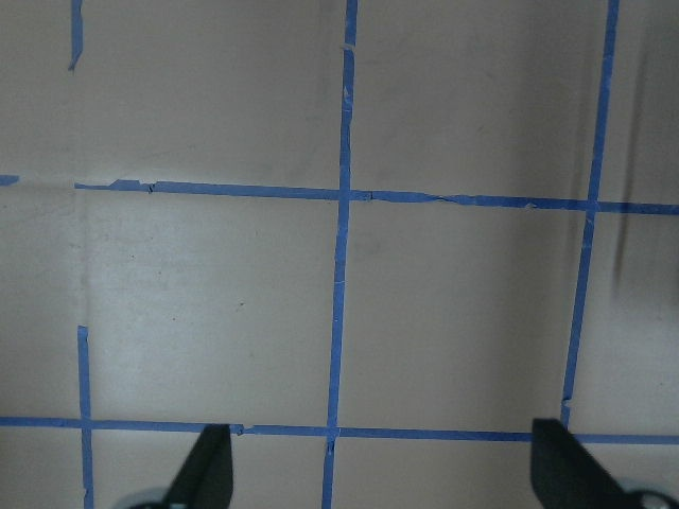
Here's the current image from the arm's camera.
viewer distance to the spot at (585,361) (inches):
19.6
the spot at (431,253) camera range (inches):
18.7
depth reading for the spot at (616,453) (inches):
20.3
distance from camera to the spot at (442,407) (inches):
19.7
the spot at (379,22) observed depth (inches):
17.4
the spot at (72,392) depth estimate (inches):
19.2
